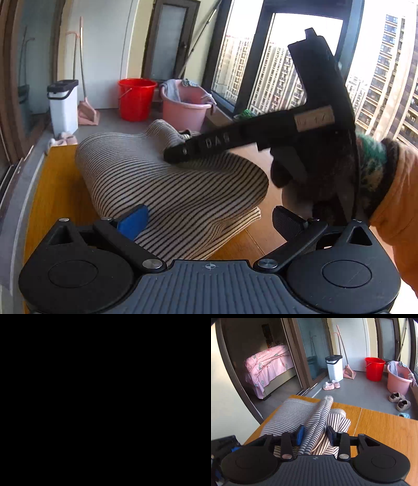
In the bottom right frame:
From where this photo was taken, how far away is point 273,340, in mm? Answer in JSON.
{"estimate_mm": 2735}
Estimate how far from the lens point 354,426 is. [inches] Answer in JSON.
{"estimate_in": 10.3}
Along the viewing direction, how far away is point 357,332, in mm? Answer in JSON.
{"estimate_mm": 1142}
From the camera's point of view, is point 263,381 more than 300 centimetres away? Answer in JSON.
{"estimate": false}
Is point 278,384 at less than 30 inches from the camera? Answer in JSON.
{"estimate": false}
